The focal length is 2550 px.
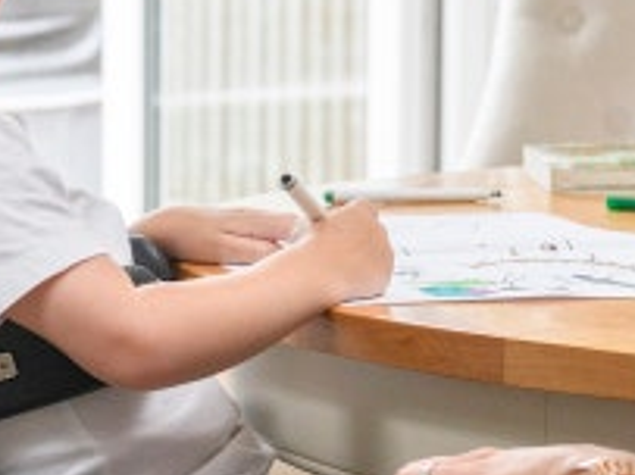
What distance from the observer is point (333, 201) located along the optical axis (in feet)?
7.58

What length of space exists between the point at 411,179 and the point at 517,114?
25.5 inches

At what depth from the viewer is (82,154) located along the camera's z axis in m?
3.84

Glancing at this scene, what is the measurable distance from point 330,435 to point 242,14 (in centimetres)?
203

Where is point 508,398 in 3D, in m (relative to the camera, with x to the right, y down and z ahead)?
(0.13, 0.11, 1.72)

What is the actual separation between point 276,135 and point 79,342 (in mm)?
2255

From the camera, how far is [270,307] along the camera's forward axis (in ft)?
5.68

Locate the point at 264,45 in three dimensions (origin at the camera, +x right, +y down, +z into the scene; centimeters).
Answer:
(-8, -29, 386)

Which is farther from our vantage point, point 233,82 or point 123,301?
point 233,82

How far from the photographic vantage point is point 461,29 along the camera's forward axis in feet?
12.8

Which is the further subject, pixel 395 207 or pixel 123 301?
pixel 395 207

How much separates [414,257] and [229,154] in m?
1.88

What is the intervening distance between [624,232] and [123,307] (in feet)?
2.03

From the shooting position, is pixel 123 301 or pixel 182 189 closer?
pixel 123 301

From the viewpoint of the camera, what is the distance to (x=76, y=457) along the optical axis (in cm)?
175

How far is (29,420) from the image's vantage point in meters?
1.74

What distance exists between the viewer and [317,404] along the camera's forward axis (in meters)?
1.88

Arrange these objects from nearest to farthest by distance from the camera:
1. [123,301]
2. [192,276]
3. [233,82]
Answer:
[123,301]
[192,276]
[233,82]

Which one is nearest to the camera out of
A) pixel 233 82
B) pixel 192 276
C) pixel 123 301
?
pixel 123 301

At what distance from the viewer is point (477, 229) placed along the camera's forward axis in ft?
7.05

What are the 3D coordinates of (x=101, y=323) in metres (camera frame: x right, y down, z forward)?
(-0.14, 0.06, 1.66)

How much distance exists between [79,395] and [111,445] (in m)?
0.05

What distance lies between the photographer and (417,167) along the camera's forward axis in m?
3.95
